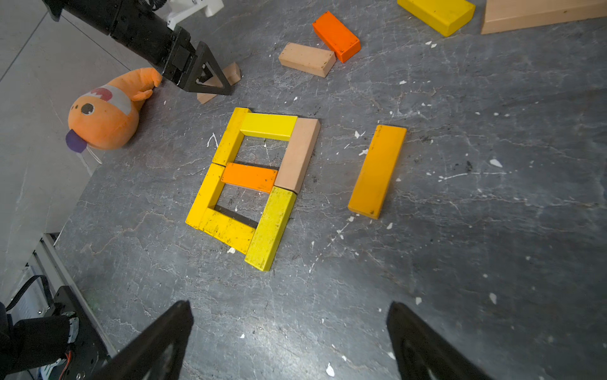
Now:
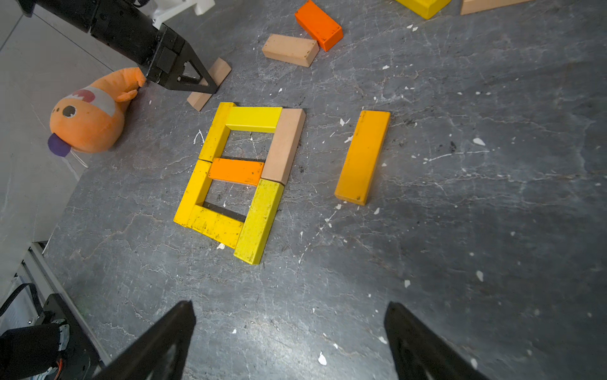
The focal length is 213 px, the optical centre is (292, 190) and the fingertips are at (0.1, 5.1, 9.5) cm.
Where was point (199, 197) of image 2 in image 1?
[212, 200]
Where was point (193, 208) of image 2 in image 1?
[205, 210]
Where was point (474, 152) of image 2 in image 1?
[491, 173]
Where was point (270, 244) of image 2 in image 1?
[281, 251]
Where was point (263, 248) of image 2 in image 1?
[273, 255]
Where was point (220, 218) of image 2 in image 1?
[232, 222]
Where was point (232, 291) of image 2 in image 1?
[242, 296]
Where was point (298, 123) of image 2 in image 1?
[313, 133]
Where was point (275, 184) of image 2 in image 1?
[288, 192]
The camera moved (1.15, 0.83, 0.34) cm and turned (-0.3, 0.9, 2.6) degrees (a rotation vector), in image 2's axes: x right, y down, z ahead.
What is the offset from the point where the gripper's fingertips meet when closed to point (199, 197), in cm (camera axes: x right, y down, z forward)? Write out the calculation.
Match in image 1: (212, 200)
Lens distortion: small, but non-square pixels can throw off triangulation
Depth by eye ≈ 29.8 cm
Right of the camera = (x - centre x) * depth / focal length = (199 - 292) * 29.8 / 213 = -13.0 cm
Down from the camera = (y - centre y) * depth / focal length = (197 - 190) * 29.8 / 213 = 1.0 cm
From the fingertips = (right, down, depth) - fingertips = (-13.0, 1.0, 29.8) - (0.1, 5.1, 9.5) = (-13.1, -4.1, 20.3) cm
Between the fingers? no
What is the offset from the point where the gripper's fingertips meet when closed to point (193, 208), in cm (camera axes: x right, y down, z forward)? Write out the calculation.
Match in image 1: (205, 210)
Lens distortion: small
With the camera's turn undone = (205, 210) rotated by (0.3, -0.9, -2.6) degrees = (202, 213)
Parallax in x = 202 - 193 = 9 px, too small to triangulate
Depth by eye ≈ 29.2 cm
Right of the camera ≈ -13.6 cm
Down from the camera ≈ 2.3 cm
From the fingertips = (right, down, depth) - fingertips = (-13.6, 2.3, 29.2) - (0.1, 5.1, 9.5) = (-13.7, -2.8, 19.7) cm
Between the fingers? no
